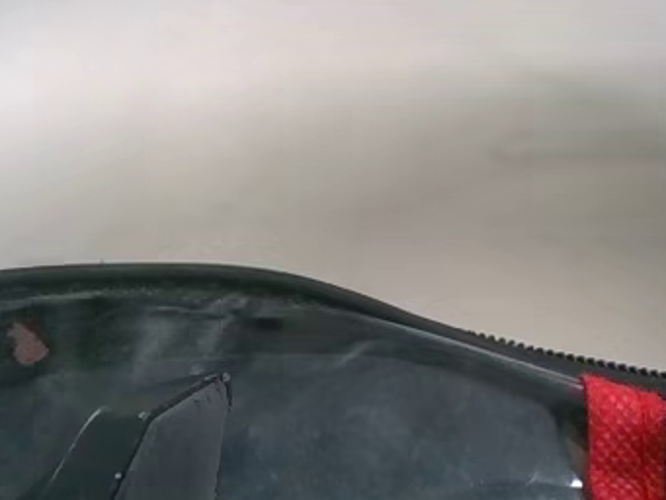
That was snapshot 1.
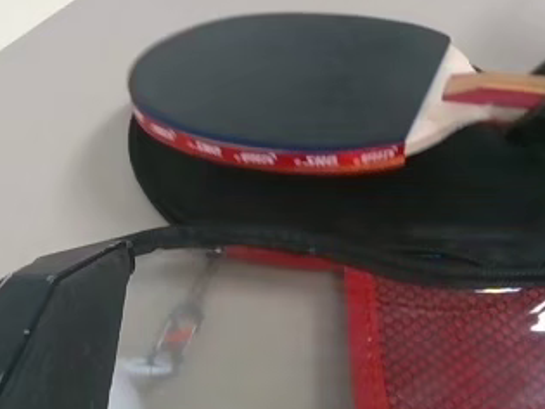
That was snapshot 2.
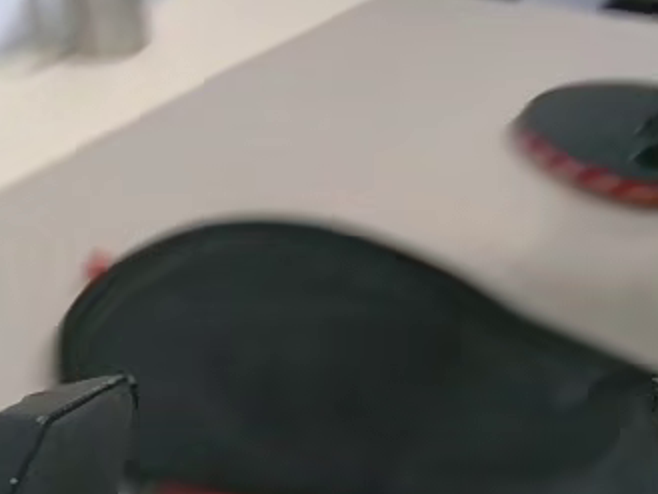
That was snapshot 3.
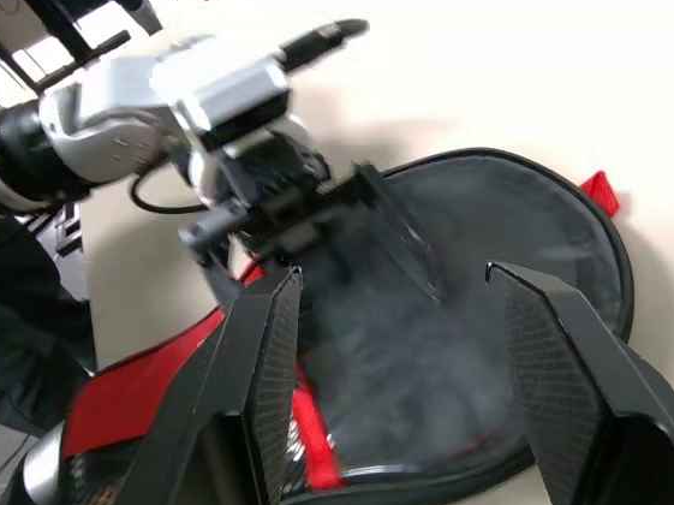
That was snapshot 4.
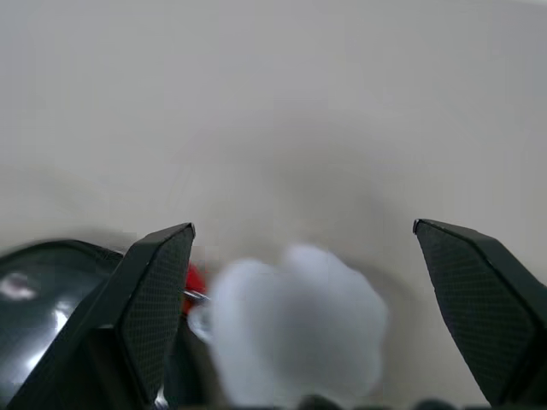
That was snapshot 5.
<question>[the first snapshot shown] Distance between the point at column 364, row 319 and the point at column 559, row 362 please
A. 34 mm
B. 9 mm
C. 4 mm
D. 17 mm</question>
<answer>A. 34 mm</answer>
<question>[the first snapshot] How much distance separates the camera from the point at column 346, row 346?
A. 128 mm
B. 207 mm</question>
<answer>A. 128 mm</answer>
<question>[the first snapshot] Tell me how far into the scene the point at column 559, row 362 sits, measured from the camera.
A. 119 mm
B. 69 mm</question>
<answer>A. 119 mm</answer>
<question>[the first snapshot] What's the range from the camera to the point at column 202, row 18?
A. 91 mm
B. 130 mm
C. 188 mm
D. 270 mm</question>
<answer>D. 270 mm</answer>
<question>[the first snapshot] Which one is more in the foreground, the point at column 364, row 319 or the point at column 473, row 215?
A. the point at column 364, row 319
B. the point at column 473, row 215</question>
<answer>A. the point at column 364, row 319</answer>
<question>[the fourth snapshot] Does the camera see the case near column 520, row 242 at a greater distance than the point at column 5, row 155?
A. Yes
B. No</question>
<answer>B. No</answer>
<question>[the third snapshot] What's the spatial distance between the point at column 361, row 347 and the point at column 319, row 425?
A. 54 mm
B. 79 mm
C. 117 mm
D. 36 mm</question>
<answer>A. 54 mm</answer>
